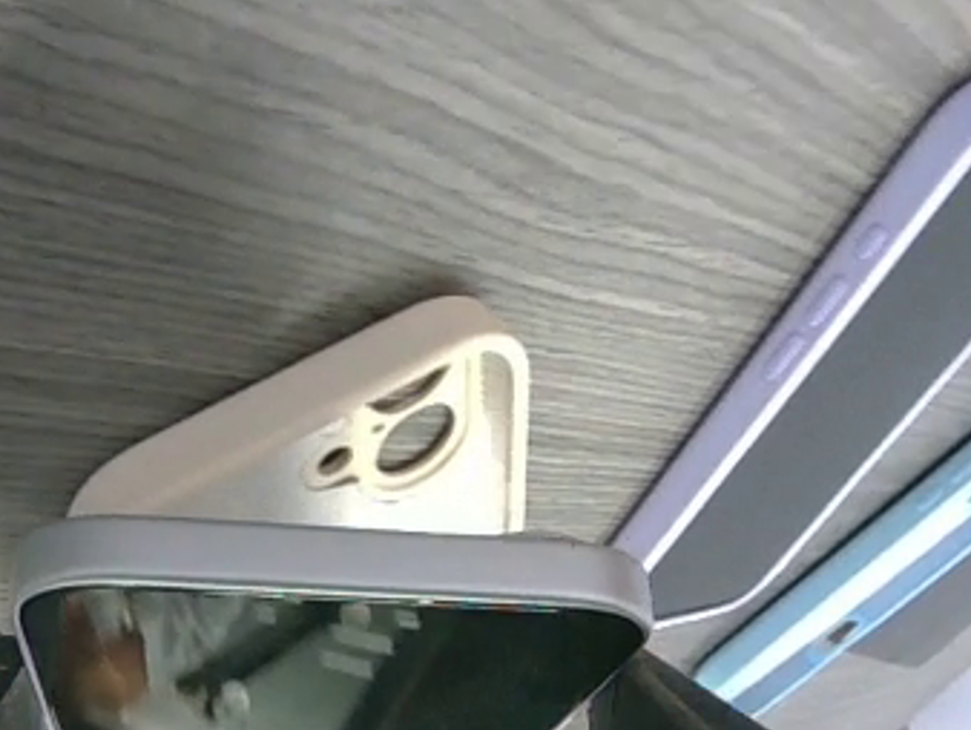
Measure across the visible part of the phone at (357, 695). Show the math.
Real span ≈ 6.4 cm
Endpoints: (35, 682), (580, 704)
Span in pixels = √((580 − 35)² + (704 − 682)²) = 545 px
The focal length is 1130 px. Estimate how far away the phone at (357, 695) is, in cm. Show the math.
Depth = focal length × real span ÷ span in pixels = 1130 × 6.4 ÷ 545 = 13.3 cm
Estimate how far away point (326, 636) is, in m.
0.119
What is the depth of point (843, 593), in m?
0.395
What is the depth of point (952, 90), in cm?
21.1
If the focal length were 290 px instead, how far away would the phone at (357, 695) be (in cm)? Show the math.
Depth = focal length × real span ÷ span in pixels = 290 × 6.4 ÷ 545 = 3.4 cm
